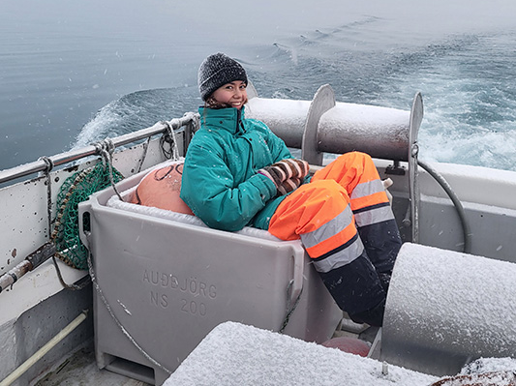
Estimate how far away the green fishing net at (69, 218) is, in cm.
173.3
